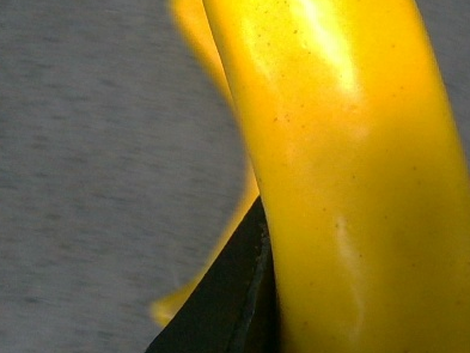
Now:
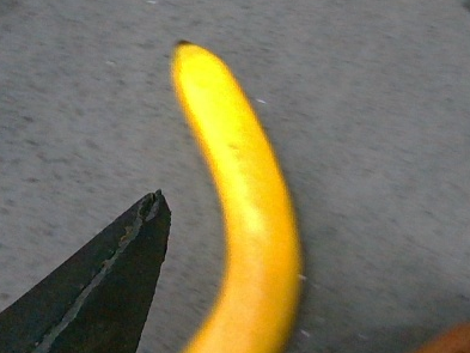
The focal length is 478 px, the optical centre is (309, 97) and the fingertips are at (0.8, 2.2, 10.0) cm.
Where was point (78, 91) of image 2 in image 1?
[86, 38]
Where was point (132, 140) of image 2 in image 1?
[144, 75]
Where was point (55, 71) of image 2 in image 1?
[61, 22]
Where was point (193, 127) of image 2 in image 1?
[199, 57]
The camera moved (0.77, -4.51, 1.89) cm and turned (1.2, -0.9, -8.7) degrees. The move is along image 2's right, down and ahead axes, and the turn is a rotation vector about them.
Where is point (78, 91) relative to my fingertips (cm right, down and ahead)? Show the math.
Same point in image 1: (86, 38)
Lens distortion: small
Without the rotation = (86, 38) rotated by (-1.2, 0.9, 8.7) degrees = (106, 16)
Parallax in y = 16 − 91 = -75 px
Pixels from centre = 16 − 97 = -81 px
Depth = (focal length × move down − pixels from centre × move ahead) ÷ parallax = (478 × (-4.51) − (-81) × 1.89) ÷ (-75) = (-2155.78 − (-153.09)) ÷ (-75) = -2002.69 ÷ (-75) = 26.7 cm
Right of the camera = (x − centre x) × depth ÷ focal length = (78 − 309) × 26.7 ÷ 478 = -12.9 cm
Down from the camera = (y − centre y) × depth ÷ focal length = (91 − 97) × 26.7 ÷ 478 = -0.3 cm
From the fingertips = (right, down, depth) − fingertips = (-12.9, -0.3, 26.7) − (0.8, 2.2, 10.0) = (-13.7, -2.5, 16.7) cm
Between the fingers? no
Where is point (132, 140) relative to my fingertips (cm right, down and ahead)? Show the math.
Same point in image 1: (144, 75)
Lens distortion: small
Without the rotation = (144, 75) rotated by (-1.2, 0.9, 8.7) degrees = (157, 61)
Parallax in y = 61 − 140 = -79 px
Pixels from centre = 61 − 97 = -36 px
Depth = (focal length × move down − pixels from centre × move ahead) ÷ parallax = (478 × (-4.51) − (-36) × 1.89) ÷ (-79) = (-2155.78 − (-68.04)) ÷ (-79) = -2087.74 ÷ (-79) = 26.4 cm
Right of the camera = (x − centre x) × depth ÷ focal length = (132 − 309) × 26.4 ÷ 478 = -9.8 cm
Down from the camera = (y − centre y) × depth ÷ focal length = (140 − 97) × 26.4 ÷ 478 = 2.4 cm
From the fingertips = (right, down, depth) − fingertips = (-9.8, 2.4, 26.4) − (0.8, 2.2, 10.0) = (-10.6, 0.2, 16.4) cm
Between the fingers? no
